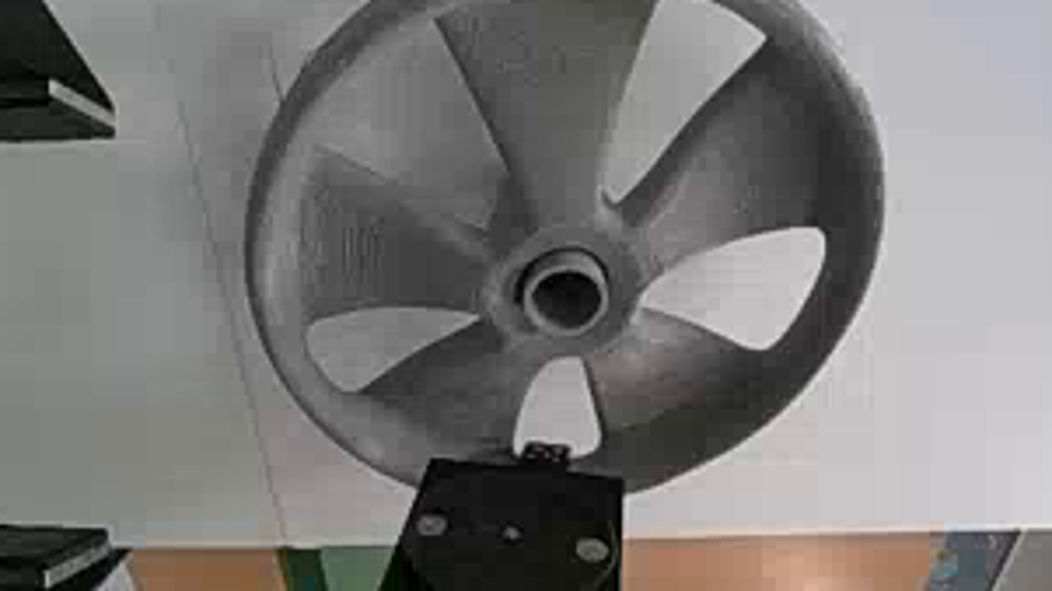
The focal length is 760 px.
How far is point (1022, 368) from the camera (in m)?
0.483
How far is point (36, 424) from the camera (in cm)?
52.9
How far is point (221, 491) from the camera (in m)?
0.562
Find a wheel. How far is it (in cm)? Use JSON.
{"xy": [539, 1], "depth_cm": 27.8}
